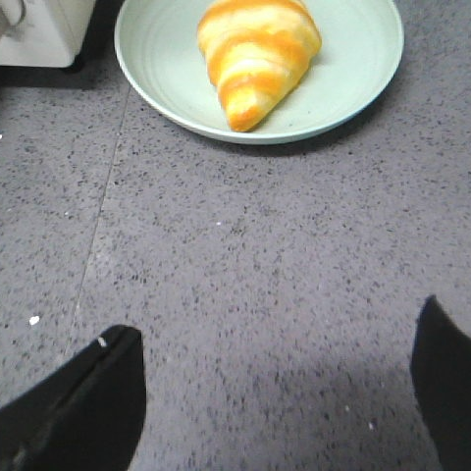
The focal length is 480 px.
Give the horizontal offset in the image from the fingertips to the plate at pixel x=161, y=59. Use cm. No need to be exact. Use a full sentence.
Compared with the fingertips, the plate at pixel x=161, y=59 sits off to the side by 8 cm left.
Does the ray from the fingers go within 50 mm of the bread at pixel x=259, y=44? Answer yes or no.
no
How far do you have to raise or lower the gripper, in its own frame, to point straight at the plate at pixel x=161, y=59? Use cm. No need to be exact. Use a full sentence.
The up/down offset of the plate at pixel x=161, y=59 from the tool axis, in the gripper frame, is 6 cm up.
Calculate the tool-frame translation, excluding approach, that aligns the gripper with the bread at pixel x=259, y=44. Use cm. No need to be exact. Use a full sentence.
The alignment correction needed for the bread at pixel x=259, y=44 in gripper coordinates is 1 cm left and 7 cm up.
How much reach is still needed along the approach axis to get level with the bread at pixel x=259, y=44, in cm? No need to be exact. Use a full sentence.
The approach-axis offset between the TCP and the bread at pixel x=259, y=44 is 23 cm.
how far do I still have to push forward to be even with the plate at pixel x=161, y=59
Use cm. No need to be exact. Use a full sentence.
Counting only the direction the gripper points, the plate at pixel x=161, y=59 is ahead of the jaw tips by 27 cm.
